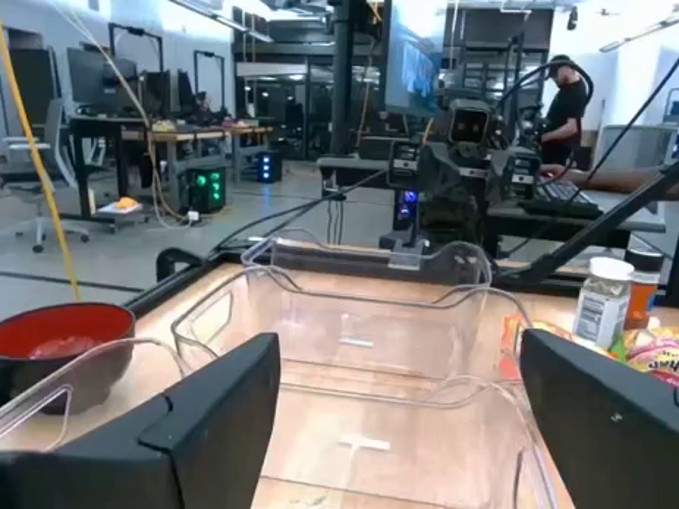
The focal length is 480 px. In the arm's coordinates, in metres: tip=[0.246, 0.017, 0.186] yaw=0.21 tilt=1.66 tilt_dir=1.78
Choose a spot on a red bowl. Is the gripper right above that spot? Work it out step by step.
Red bowl: at (96, 323)
Going straight down, the gripper lands: below the image
Gap right in the image ≈ -0.244 m
Gap up in the image ≈ 0.309 m
Image right, in the arm's axes = (cos(yaw), sin(yaw)) = (cos(0.21), sin(0.21)) = (0.978, 0.208)
Image up, in the arm's axes = (-sin(yaw), cos(yaw)) = (-0.208, 0.978)
Move = gap right × image right + gap up × image up = -0.244 × (0.978, 0.208) + 0.309 × (-0.208, 0.978) = (-0.303, 0.251) m
Target = tip + move = (0.246, 0.017) + (-0.303, 0.251) = (-0.057, 0.268) m
Length of the move = √((-0.303)² + 0.251²) = 0.393 m
Lined up (within 0.02 m)? 0.393 ≥ 0.02, so no
